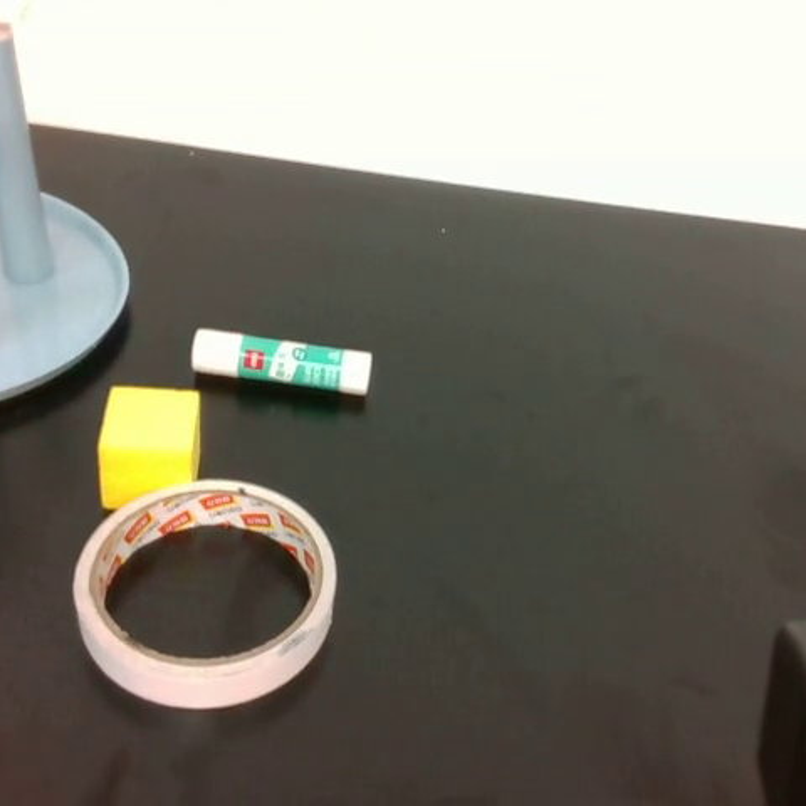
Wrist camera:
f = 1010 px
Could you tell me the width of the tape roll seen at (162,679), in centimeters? 9.0 cm
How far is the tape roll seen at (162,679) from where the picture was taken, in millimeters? 343 mm
